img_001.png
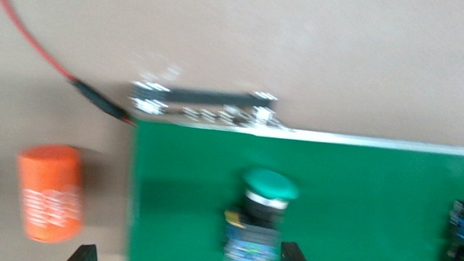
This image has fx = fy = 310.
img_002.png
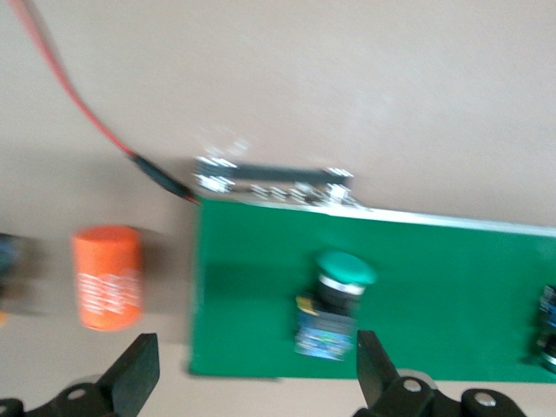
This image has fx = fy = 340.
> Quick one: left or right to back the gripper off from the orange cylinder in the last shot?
Right.
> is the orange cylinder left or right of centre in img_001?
Left.
